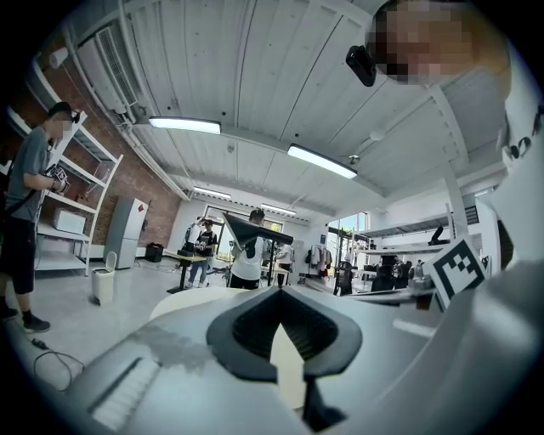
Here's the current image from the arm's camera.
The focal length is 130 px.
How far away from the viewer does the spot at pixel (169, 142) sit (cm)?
193.4 centimetres
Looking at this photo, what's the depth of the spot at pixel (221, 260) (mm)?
4425 millimetres
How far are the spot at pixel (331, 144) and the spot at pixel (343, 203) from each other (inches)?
81.2 inches
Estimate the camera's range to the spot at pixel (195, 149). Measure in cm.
217.5 centimetres
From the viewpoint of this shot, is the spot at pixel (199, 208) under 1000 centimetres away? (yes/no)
Yes
